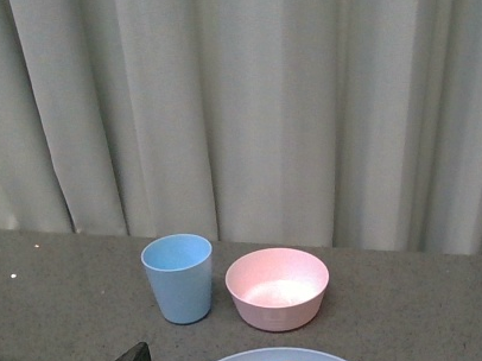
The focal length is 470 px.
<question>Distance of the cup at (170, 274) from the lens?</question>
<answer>50.3cm</answer>
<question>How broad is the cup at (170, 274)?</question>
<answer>6.7cm</answer>
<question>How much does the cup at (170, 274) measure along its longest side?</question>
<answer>10.6cm</answer>
